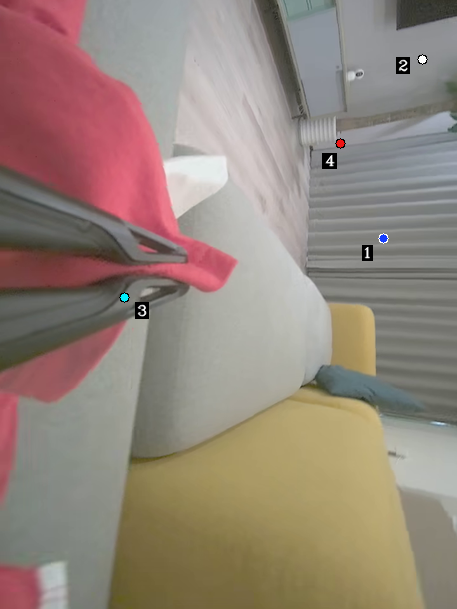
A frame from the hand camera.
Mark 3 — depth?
0.08 meters
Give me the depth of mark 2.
2.49 meters
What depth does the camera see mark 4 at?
3.67 meters
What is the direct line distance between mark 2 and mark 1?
1.66 meters
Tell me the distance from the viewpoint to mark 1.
3.44 meters
